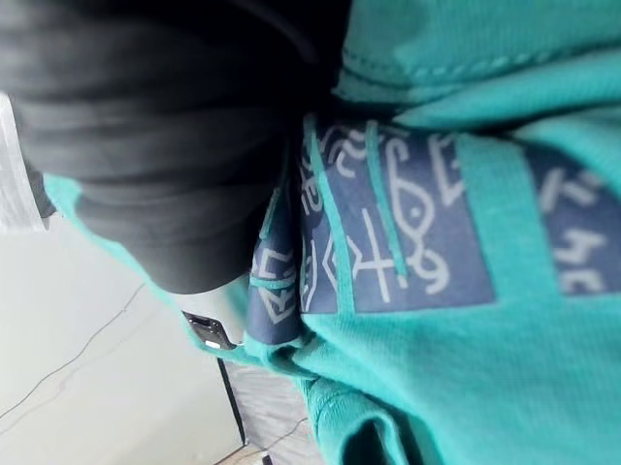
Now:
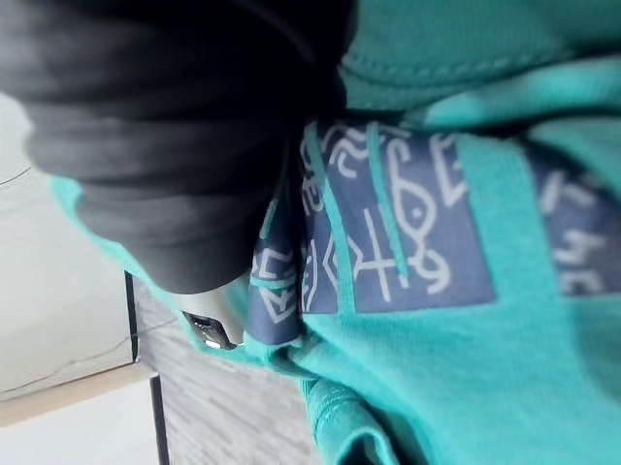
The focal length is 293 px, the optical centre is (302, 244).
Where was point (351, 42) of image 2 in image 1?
on the gripper
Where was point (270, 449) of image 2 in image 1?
out of view
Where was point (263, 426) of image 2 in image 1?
out of view
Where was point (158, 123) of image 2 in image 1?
on the gripper
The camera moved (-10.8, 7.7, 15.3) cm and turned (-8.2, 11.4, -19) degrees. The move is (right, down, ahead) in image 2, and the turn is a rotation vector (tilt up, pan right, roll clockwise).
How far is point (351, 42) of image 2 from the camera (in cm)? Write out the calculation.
Same point in image 1: it moves with the camera, so can't triangulate
Depth ≈ 6.2 cm
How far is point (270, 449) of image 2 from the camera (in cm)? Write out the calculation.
Same point in image 1: out of view, so can't triangulate
Depth ≈ 117.3 cm
